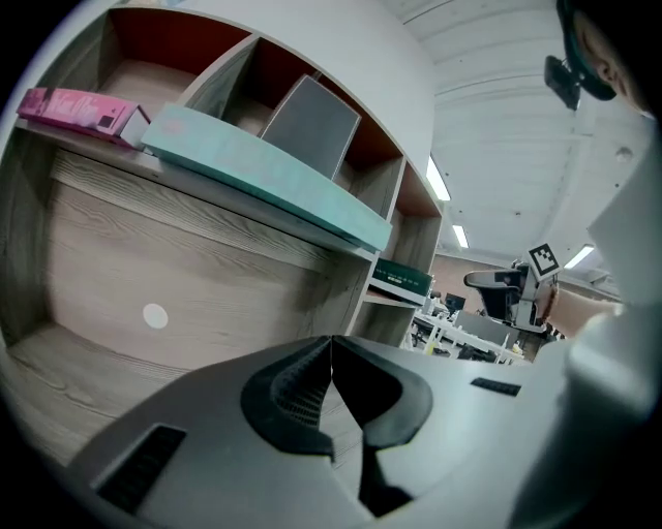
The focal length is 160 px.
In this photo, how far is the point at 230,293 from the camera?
0.250 meters

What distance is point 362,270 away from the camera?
259mm

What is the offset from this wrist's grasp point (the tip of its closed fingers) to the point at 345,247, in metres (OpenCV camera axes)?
(0.014, -0.075, 0.107)

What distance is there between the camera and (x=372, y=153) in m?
0.270

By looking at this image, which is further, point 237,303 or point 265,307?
point 265,307

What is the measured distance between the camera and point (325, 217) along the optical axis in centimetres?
13.6

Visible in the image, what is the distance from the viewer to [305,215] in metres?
0.142

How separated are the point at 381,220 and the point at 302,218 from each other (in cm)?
8.9

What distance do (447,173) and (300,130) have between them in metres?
2.842

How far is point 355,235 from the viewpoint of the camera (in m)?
0.159

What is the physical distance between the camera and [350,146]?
0.271m

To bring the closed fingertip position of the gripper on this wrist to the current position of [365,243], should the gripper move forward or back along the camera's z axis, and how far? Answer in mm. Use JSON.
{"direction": "forward", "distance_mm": 67}

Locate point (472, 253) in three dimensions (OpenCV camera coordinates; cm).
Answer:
(426.0, -28.3, 372.9)

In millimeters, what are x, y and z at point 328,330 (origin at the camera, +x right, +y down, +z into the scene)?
(-3, 127, 280)

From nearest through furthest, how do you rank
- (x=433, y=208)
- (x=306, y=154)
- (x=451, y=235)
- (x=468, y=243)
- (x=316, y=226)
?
(x=306, y=154), (x=316, y=226), (x=433, y=208), (x=468, y=243), (x=451, y=235)

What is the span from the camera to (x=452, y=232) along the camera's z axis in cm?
347.8

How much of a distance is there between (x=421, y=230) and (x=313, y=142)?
42.8 cm

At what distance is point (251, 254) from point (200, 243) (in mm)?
88

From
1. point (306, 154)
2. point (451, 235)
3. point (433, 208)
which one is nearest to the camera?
point (306, 154)

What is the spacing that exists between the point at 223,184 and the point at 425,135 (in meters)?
0.829

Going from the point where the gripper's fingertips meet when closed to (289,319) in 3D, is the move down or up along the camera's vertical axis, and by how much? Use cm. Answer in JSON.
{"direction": "down", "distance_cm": 7.3}

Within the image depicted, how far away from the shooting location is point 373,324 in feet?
1.579

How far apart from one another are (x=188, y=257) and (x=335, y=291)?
10.33 inches

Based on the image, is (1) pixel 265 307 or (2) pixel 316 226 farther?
(1) pixel 265 307

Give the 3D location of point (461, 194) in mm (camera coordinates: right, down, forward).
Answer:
(2323, -1208, 2141)

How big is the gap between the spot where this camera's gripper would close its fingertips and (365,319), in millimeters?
411
